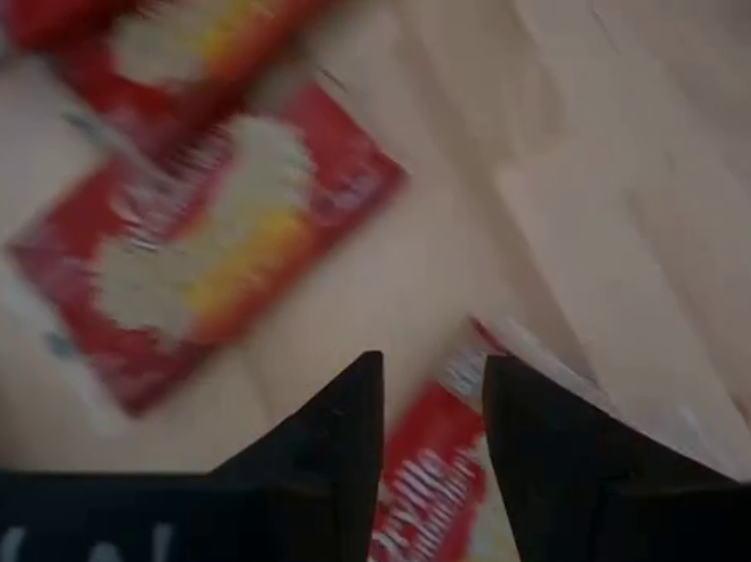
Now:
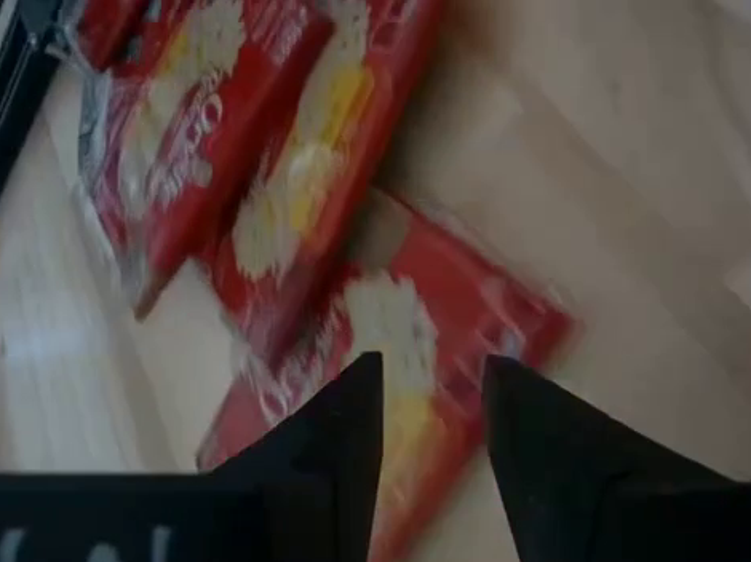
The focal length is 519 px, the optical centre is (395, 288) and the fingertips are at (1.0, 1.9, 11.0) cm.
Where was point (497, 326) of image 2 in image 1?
[359, 170]
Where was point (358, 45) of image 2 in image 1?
out of view
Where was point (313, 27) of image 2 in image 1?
out of view
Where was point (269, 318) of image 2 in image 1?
[156, 121]
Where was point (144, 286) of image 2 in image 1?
out of view
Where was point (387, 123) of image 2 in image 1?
[309, 2]
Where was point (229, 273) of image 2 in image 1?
[98, 74]
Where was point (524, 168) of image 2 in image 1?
[397, 73]
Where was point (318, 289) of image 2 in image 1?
[211, 112]
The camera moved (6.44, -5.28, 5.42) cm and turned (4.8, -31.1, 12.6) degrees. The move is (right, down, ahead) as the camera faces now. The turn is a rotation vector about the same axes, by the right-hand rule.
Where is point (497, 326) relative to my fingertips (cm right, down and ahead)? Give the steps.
In image 1: (359, 170)
Lens distortion: small
With the camera's turn undone = (359, 170) rotated by (-4.8, 31.1, -12.6) degrees = (632, 184)
Disparity in y = 184 - 326 = -142 px
Pixels from centre = 184 - 288 = -104 px
Depth = (focal length * move down - pixels from centre * move ahead) / disparity = (519 * (-5.28) - (-104) * 5.42) / (-142) = (-2740.32 - (-563.68)) / (-142) = -2176.64 / (-142) = 15.3 cm
Right of the camera = (x - centre x) * depth / focal length = (497 - 395) * 15.3 / 519 = 3.0 cm
Down from the camera = (y - centre y) * depth / focal length = (326 - 288) * 15.3 / 519 = 1.1 cm
Offset = (right, down, depth) - fingertips = (3.0, 1.1, 15.3) - (1.0, 1.9, 11.0) = (2.0, -0.8, 4.3) cm
Between the fingers? no
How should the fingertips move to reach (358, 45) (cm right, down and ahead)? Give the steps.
In image 1: out of view, so can't triangulate
Estimated depth ≈ 18.0 cm
Right of the camera = (x - centre x) * depth / focal length = (358 - 395) * 18.0 / 519 = -1.3 cm
Down from the camera = (y - centre y) * depth / focal length = (45 - 288) * 18.0 / 519 = -8.4 cm
Offset = (right, down, depth) - fingertips = (-1.3, -8.4, 18.0) - (1.0, 1.9, 11.0) = (-2.3, -10.3, 7.0) cm
Between the fingers? no
